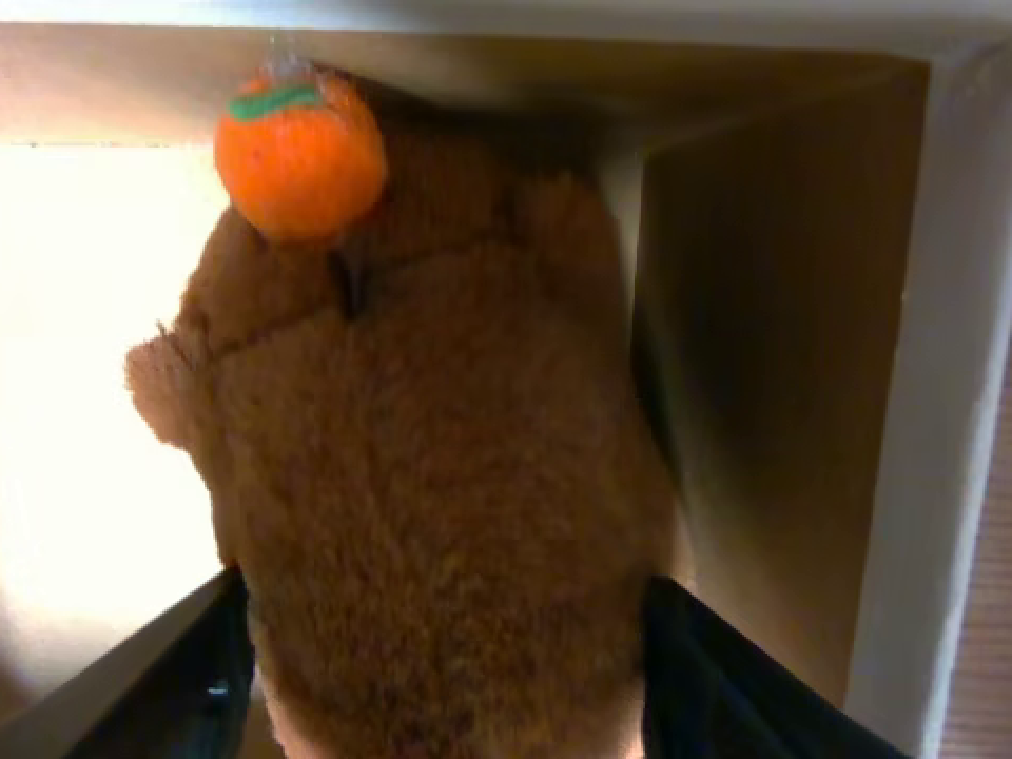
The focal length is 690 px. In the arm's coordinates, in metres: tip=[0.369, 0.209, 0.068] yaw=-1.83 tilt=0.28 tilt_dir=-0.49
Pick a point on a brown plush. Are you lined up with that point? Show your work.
Brown plush: pixel (391, 393)
Going straight down, the gripper lands at: (441, 627)
Gap right in the picture ≈ -0.007 m
Gap up in the picture ≈ 0.033 m
Picture right, in the arm's axes = (cos(yaw), sin(yaw)) = (cos(-1.83), sin(-1.83)) = (-0.256, -0.967)
Picture up, in the arm's axes = (-sin(yaw), cos(yaw)) = (0.967, -0.256)
Move = gap right * picture right + gap up * picture up = -0.007 * (-0.256, -0.967) + 0.033 * (0.967, -0.256) = (0.034, -0.002) m
Target = tip + move = (0.369, 0.209) + (0.034, -0.002) = (0.403, 0.207) m
Distance to move = sqrt(0.034^2 + (-0.002)^2) = 0.034 m
Lined up (within 0.02 m)? 0.034 >= 0.02, so no
